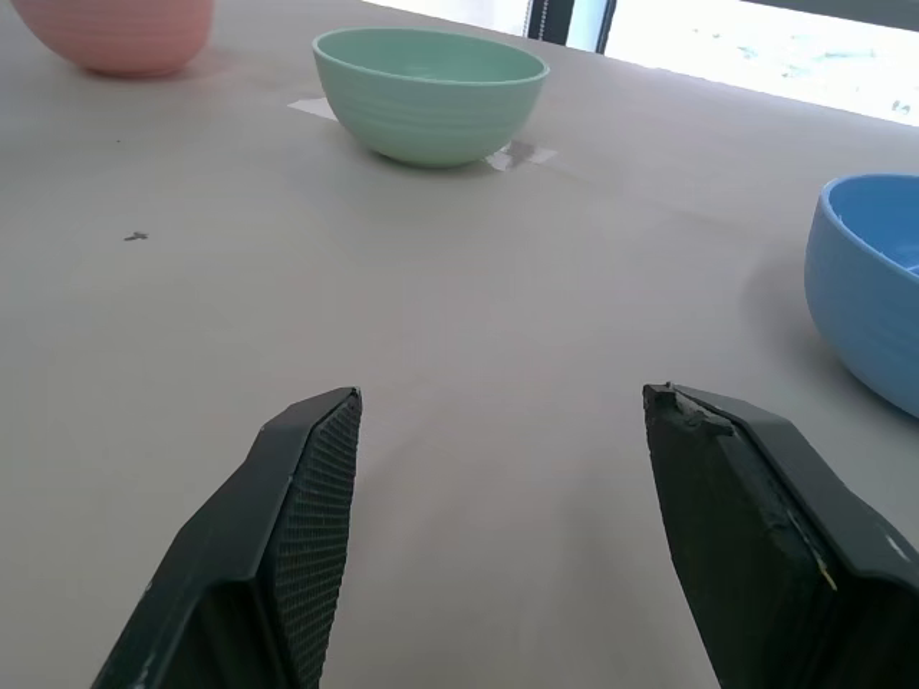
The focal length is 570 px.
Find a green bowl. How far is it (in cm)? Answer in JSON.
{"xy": [391, 86], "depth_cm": 27.0}
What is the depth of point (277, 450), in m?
0.074
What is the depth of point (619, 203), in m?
0.319
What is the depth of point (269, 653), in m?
0.061
